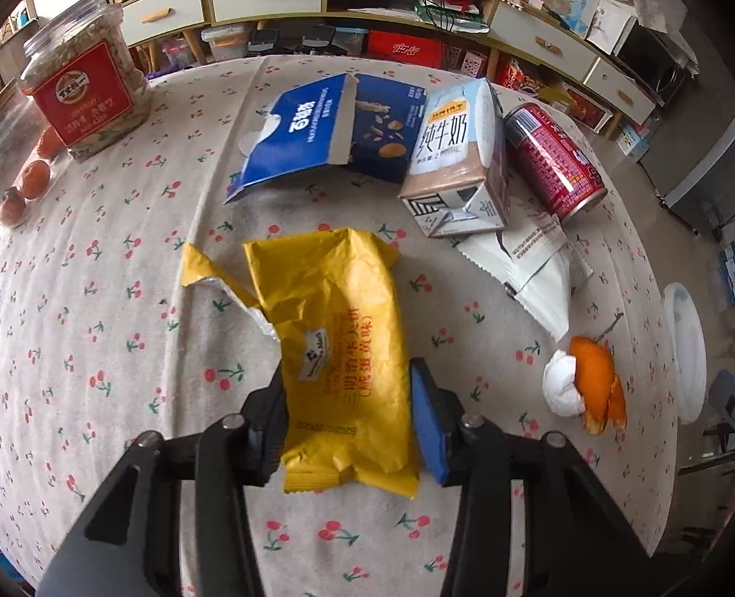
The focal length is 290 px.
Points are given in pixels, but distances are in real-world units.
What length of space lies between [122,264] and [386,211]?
158 mm

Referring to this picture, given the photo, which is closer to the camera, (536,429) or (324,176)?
(536,429)

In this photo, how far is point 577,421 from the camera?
5.19 inches

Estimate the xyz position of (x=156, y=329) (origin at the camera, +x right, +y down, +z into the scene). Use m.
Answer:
(-0.103, 0.016, 0.116)

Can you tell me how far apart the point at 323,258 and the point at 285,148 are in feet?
0.187

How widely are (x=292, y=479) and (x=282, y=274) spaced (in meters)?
0.085

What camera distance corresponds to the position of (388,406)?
0.355 feet

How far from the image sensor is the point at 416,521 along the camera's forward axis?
0.107 metres

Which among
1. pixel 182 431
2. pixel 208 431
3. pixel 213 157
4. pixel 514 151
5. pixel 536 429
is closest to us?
pixel 208 431

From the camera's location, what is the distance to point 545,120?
0.152 meters

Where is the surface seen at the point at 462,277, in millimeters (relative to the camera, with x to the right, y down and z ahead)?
(52, -11, 154)

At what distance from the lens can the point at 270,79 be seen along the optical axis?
19.3 centimetres

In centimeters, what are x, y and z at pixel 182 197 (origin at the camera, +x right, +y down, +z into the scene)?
(-10.9, -6.0, 14.2)

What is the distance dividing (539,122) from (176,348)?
0.853ft

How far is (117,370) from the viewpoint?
105 mm

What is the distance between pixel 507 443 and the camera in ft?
0.222

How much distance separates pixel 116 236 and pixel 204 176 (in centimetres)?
6.9

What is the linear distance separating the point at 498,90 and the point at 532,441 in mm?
331

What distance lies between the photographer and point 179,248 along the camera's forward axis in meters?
0.132

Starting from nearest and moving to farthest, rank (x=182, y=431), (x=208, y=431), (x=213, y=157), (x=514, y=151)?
(x=208, y=431), (x=182, y=431), (x=213, y=157), (x=514, y=151)

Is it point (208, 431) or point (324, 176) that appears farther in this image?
point (324, 176)

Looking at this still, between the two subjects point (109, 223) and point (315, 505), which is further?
point (109, 223)

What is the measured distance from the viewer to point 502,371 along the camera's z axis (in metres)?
0.138
